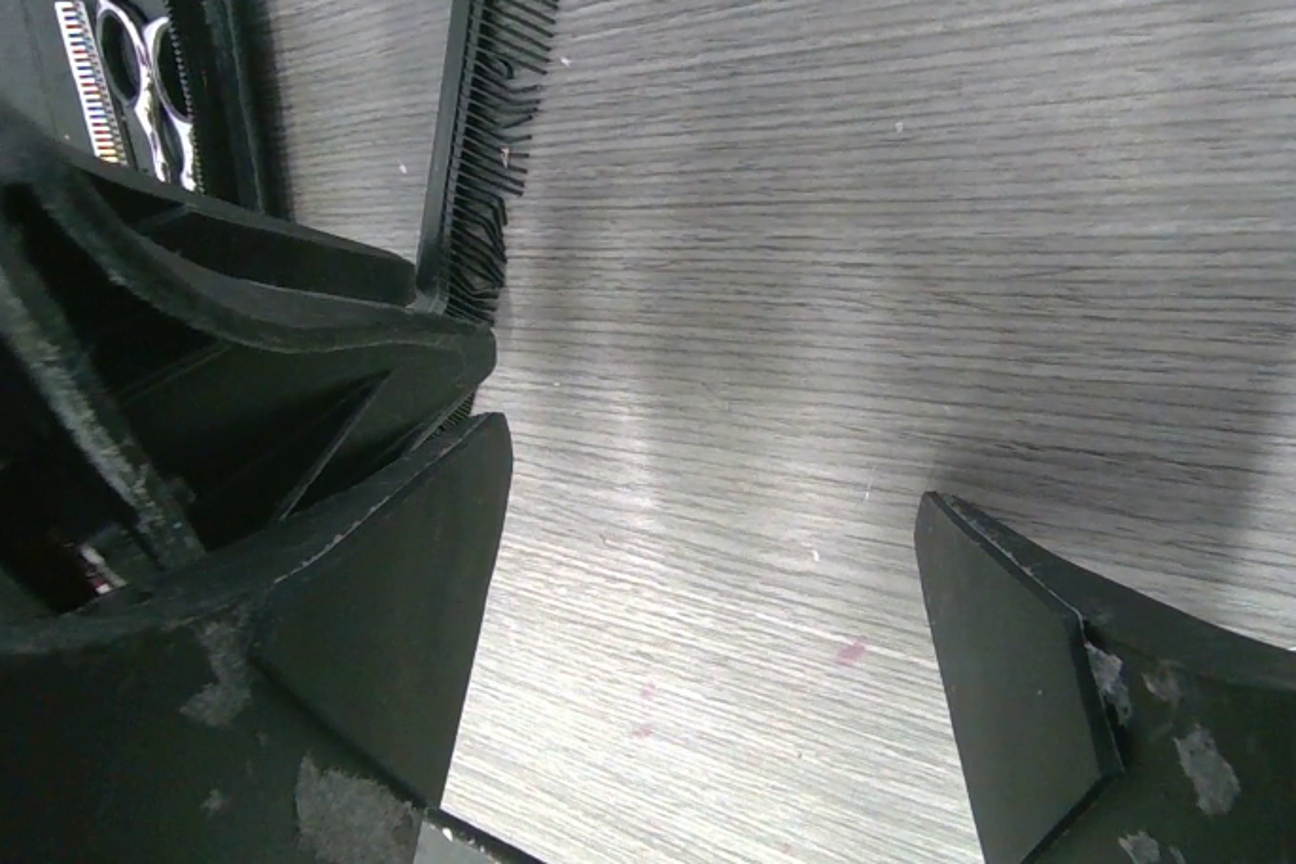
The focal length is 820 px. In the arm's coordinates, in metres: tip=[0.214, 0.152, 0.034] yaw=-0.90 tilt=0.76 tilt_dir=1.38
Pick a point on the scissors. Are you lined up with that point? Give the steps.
Scissors: at (131, 40)
Where the gripper would land if lowered straight down: (763, 463)
Gap right in the picture ≈ -0.191 m
Gap up in the picture ≈ 0.088 m
Picture right, in the arm's axes = (cos(yaw), sin(yaw)) = (cos(-0.90), sin(-0.90)) = (0.622, -0.783)
Picture up, in the arm's axes = (-sin(yaw), cos(yaw)) = (0.783, 0.622)
Move = gap right × picture right + gap up × picture up = -0.191 × (0.622, -0.783) + 0.088 × (0.783, 0.622) = (-0.050, 0.204) m
Goal = tip + move = (0.214, 0.152) + (-0.050, 0.204) = (0.164, 0.356) m
Distance to move = √((-0.050)² + 0.204²) = 0.210 m
Lined up (within 0.02 m)? 0.210 ≥ 0.02, so no
